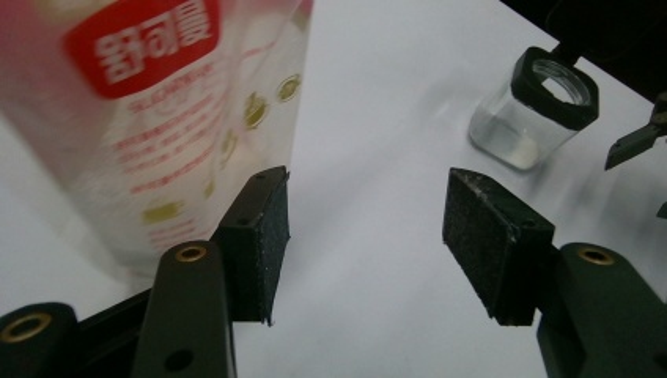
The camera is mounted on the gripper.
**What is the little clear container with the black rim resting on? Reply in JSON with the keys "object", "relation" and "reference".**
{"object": "small clear container with a black rim", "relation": "on", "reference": "white surface"}

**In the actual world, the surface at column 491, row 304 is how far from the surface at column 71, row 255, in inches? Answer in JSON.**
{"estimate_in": 8.9}

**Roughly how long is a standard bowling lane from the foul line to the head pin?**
It is 60 feet, or about 18.3 metres, from the foul line to the head pin.

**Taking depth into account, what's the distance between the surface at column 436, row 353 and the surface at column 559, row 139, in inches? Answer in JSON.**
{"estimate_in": 8.3}

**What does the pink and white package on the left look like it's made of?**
Thin, translucent plastic

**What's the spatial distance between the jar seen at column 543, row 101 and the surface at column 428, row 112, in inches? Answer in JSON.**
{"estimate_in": 4.1}

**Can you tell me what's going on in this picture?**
A pair of black gripper fingers is held open over a white surface, with a pink and white package on the left and a small clear container with a black rim at the upper right.

